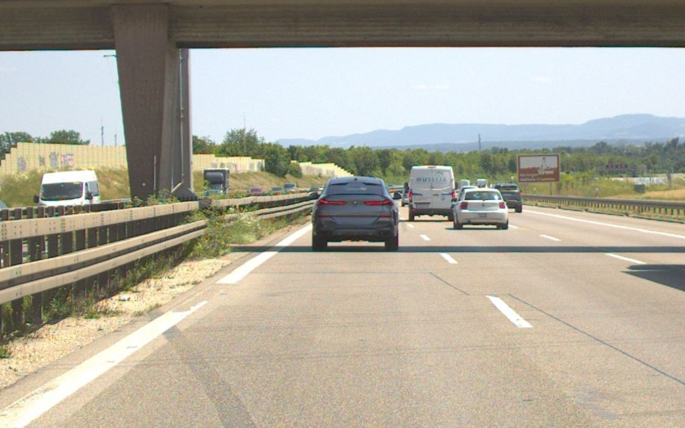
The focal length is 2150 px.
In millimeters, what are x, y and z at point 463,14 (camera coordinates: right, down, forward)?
(2807, -4595, 49635)

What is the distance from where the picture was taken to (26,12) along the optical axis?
49.8 meters

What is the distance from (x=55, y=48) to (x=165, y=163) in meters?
4.65

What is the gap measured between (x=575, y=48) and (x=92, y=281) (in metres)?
29.3

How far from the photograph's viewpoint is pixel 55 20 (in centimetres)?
4977

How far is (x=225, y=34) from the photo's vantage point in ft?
163

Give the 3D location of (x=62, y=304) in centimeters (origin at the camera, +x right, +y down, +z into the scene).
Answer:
(-321, 102, 2473)

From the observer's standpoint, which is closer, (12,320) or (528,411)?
(528,411)

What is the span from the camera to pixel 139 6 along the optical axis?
4953cm

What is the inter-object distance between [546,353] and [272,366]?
9.07 feet

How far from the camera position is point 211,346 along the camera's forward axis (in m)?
20.4

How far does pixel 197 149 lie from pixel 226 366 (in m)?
40.8

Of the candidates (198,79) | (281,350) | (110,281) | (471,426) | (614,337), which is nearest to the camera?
(471,426)

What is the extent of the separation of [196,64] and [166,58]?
9351 millimetres

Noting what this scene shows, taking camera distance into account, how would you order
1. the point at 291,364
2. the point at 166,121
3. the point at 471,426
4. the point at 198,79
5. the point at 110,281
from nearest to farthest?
the point at 471,426 < the point at 291,364 < the point at 110,281 < the point at 166,121 < the point at 198,79

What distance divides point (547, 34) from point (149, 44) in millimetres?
9165

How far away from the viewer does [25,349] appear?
2093 cm

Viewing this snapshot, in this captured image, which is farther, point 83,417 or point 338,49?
point 338,49

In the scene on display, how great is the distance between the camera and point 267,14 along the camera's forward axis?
4973cm

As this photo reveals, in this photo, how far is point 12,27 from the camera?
49.8m

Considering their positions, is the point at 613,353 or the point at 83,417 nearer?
the point at 83,417

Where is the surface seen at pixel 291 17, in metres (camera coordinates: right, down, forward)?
(-1.19, -4.50, 49.68)

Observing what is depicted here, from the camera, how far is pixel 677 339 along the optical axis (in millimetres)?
21754
